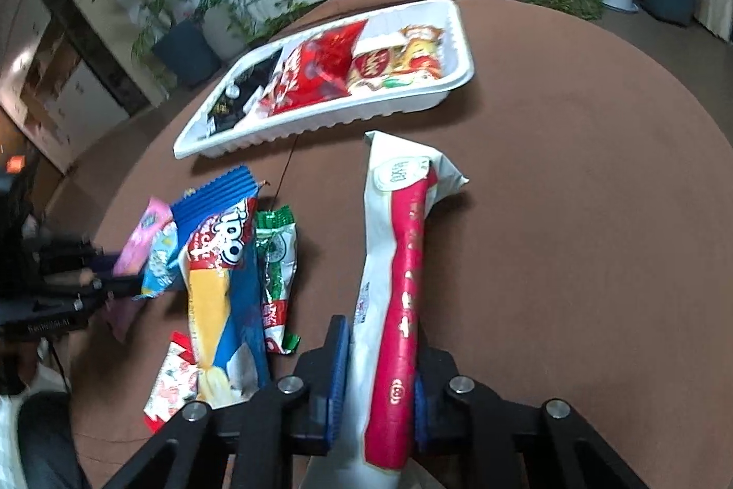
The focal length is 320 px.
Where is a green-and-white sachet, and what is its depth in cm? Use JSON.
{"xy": [276, 267], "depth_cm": 16.5}
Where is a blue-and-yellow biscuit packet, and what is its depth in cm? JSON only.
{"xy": [226, 287], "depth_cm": 13.0}
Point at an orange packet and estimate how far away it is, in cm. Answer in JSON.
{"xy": [416, 56], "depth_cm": 22.5}
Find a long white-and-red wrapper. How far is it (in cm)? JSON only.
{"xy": [397, 267], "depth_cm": 9.8}
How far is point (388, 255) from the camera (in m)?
0.104
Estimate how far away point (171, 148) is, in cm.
34.8
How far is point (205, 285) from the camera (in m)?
0.128
